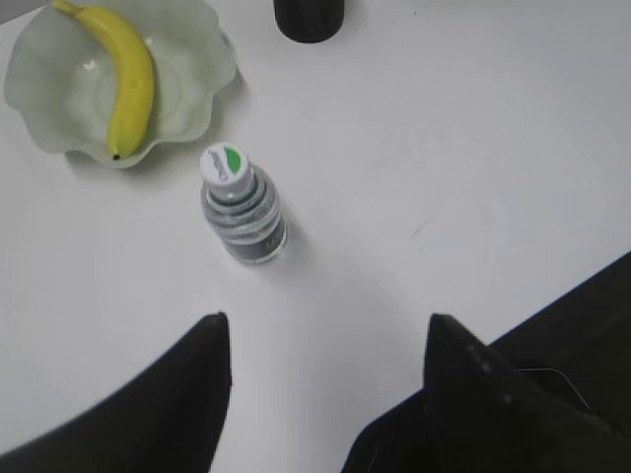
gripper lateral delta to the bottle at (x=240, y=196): left: 5.5 cm
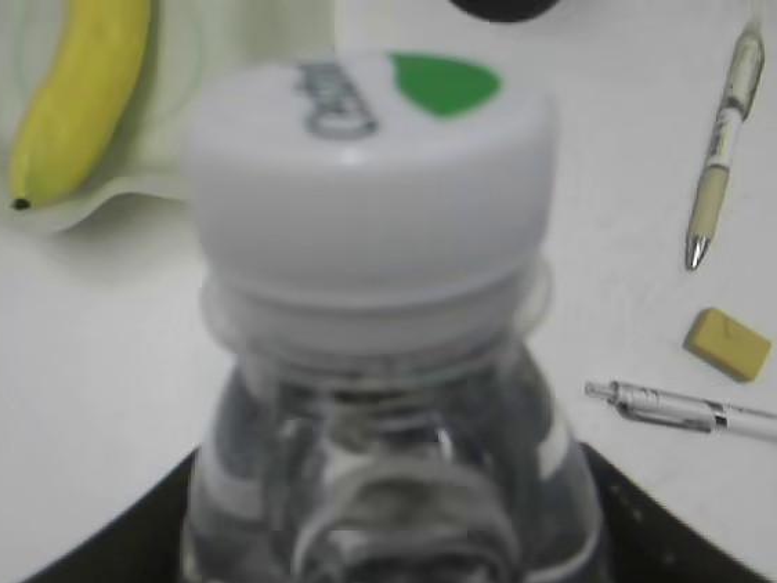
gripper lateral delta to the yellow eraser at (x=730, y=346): right: 15.8 cm
